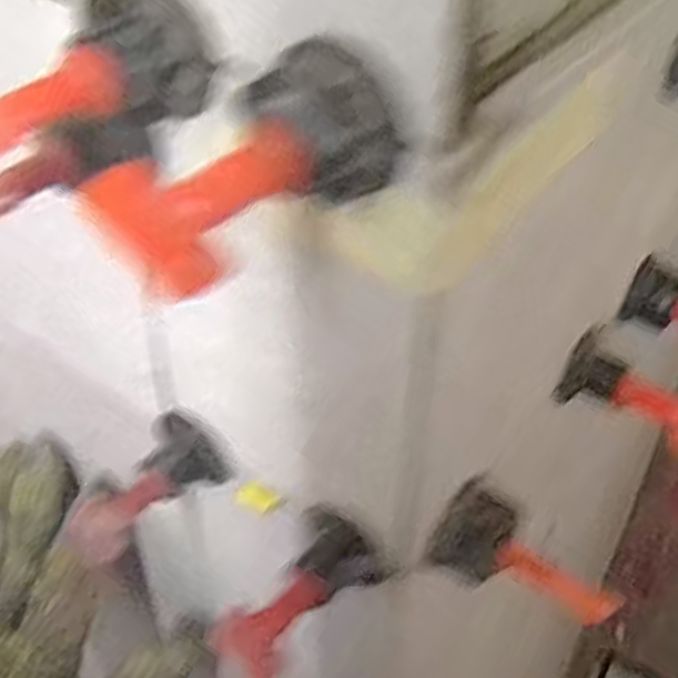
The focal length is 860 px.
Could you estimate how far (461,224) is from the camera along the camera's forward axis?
7.19 inches

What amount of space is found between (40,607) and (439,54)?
0.983 feet

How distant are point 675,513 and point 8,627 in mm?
675

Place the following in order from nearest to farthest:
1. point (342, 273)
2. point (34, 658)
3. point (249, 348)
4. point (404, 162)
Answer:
point (404, 162) < point (342, 273) < point (249, 348) < point (34, 658)

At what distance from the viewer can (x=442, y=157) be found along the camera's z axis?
167mm

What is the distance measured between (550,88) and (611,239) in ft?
0.471

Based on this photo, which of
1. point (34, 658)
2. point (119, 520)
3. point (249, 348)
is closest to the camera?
point (249, 348)

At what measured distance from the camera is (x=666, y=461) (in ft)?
2.662

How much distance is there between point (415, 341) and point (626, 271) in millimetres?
183

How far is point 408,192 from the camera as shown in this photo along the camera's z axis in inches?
6.89

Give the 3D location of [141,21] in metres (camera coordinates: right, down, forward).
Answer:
(-0.041, -0.067, 0.183)

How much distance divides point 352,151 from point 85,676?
0.958ft

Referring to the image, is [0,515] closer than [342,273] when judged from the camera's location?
No

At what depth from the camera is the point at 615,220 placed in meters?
0.316

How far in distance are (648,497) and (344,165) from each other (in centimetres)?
77.3

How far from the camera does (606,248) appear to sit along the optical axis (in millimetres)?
322

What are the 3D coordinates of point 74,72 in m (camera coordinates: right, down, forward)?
(-0.053, -0.054, 0.179)

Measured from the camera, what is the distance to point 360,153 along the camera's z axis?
0.167 meters

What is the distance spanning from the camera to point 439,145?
0.164m

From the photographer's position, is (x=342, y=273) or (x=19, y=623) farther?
(x=19, y=623)

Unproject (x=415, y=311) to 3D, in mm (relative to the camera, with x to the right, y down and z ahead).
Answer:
(17, -6, 193)

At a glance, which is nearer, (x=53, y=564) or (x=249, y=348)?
(x=249, y=348)

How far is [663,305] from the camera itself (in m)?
0.354
